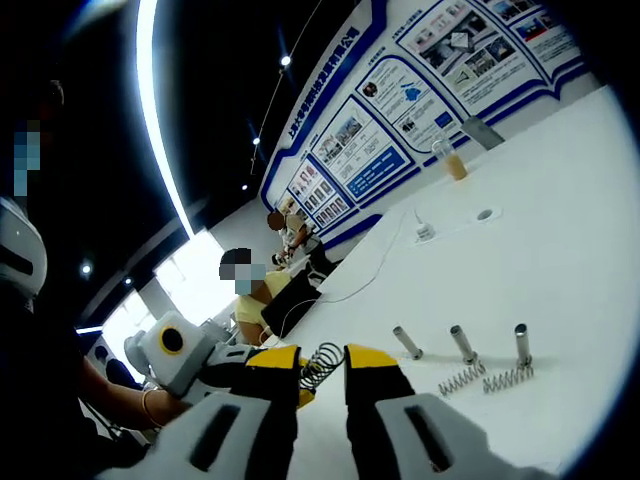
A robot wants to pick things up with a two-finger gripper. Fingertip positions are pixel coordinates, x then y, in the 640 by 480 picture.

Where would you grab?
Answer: [[448, 348], [480, 341]]

